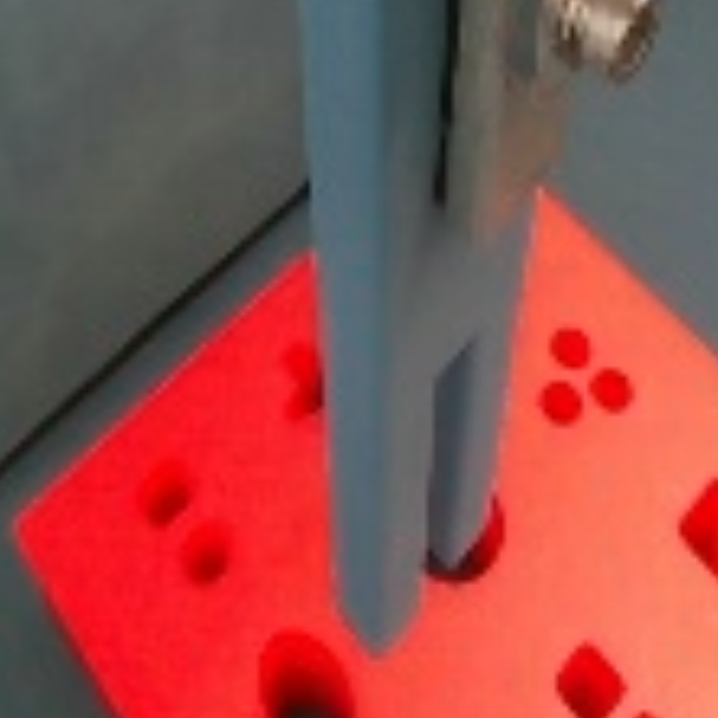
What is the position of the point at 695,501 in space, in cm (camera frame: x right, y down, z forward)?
(12.1, 3.8, 36.3)

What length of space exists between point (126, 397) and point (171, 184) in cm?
7.5

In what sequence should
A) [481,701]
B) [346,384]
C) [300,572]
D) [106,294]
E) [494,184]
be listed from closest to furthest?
[494,184], [346,384], [481,701], [300,572], [106,294]

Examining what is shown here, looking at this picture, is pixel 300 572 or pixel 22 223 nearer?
pixel 300 572

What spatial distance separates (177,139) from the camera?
0.456 meters

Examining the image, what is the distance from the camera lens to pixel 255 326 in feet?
1.322

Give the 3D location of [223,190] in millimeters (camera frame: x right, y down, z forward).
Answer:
(-63, -59, 470)

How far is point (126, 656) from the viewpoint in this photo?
1.130 feet

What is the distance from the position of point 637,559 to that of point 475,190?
24.3cm

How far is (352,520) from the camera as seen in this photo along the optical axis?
0.196 metres

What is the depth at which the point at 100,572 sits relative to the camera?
35.8 cm

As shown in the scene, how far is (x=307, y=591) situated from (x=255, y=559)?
2.1 centimetres

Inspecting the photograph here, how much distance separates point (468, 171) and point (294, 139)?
0.360m

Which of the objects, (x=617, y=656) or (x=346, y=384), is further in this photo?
(x=617, y=656)

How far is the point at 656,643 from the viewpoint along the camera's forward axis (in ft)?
1.117

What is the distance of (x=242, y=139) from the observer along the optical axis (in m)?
0.472

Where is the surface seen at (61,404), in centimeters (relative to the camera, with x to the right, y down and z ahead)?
(-12.9, 1.5, 44.1)

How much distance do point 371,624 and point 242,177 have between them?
282 mm

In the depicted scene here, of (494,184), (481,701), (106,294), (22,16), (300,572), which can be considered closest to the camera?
(494,184)

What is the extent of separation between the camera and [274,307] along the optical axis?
1.335ft

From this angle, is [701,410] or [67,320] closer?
[701,410]

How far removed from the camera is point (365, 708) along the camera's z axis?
0.334 metres

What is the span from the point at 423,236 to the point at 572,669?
9.02 inches
